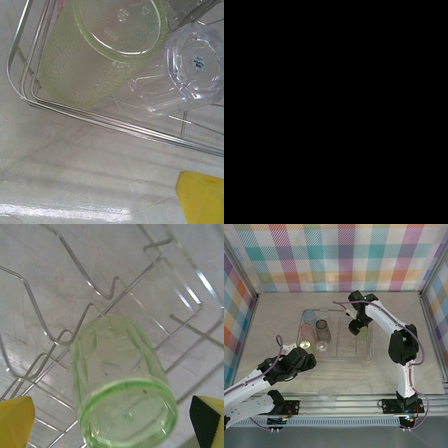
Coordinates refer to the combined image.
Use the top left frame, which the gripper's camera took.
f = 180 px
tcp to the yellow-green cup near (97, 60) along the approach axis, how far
41 mm
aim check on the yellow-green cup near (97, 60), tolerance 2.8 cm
no
